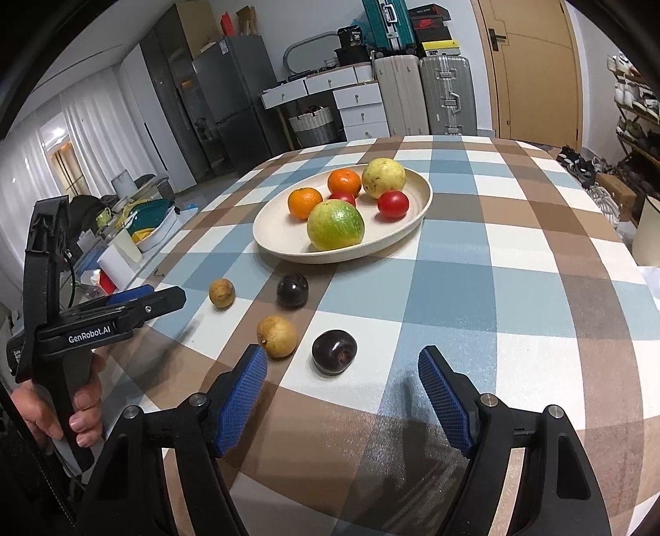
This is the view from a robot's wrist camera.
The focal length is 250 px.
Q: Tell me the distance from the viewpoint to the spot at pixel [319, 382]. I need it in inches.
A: around 6.2 in
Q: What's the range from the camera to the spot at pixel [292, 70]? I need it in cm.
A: around 208.5 cm
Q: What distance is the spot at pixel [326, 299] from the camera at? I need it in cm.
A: around 20.9 cm
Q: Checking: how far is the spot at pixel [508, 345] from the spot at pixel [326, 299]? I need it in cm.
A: around 14.4 cm
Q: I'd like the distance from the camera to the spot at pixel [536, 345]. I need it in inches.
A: around 5.2 in
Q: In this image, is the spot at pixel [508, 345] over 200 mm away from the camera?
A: nope
